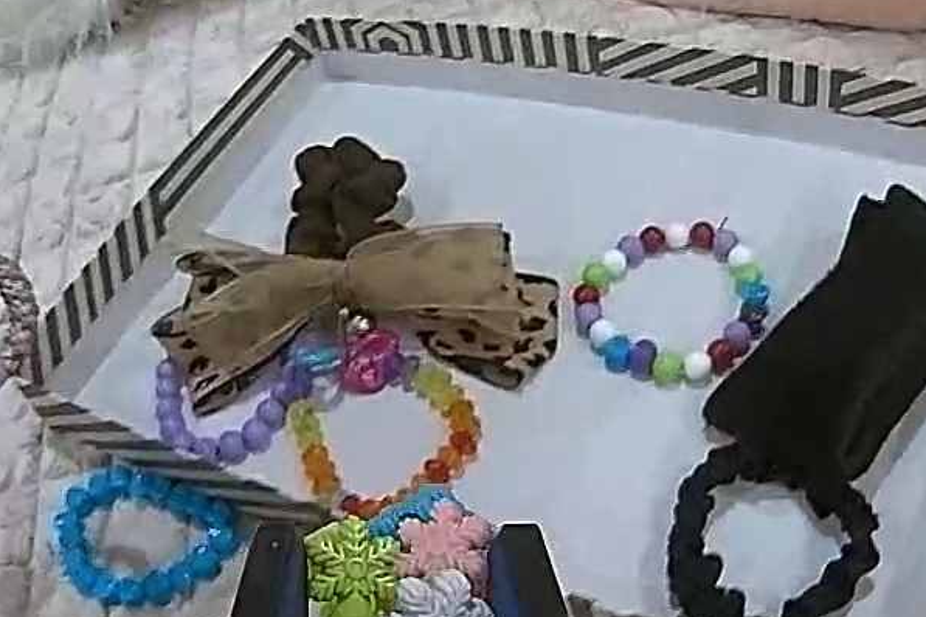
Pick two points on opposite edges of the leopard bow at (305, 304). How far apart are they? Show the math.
True size ~ 12.9 cm
Endpoints: (161, 320), (517, 281)
Size in pixels = sqrt((517 - 161)**2 + (320 - 281)**2) = 358 px
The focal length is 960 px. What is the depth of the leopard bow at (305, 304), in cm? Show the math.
Depth = focal length * true size / size in pixels = 960 * 12.9 / 358 = 34.6 cm
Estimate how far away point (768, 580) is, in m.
0.24
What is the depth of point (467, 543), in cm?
12.1
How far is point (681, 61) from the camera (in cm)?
35.7
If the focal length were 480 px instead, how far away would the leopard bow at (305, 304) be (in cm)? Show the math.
Depth = focal length * true size / size in pixels = 480 * 12.9 / 358 = 17.3 cm
